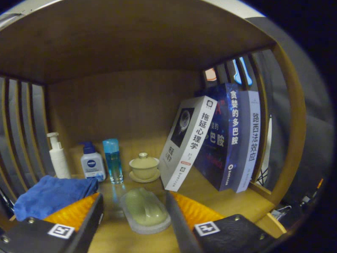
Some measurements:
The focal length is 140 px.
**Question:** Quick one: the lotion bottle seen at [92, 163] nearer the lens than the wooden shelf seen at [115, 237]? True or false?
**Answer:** False

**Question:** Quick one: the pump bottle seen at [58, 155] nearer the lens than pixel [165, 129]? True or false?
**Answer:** True

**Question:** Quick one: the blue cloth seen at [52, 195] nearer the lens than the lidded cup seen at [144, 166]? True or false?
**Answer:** True

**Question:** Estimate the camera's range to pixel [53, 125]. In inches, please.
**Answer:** 13.1 inches.

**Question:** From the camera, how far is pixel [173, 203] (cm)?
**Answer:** Around 11.6 centimeters.

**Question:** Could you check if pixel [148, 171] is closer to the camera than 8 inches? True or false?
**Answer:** False

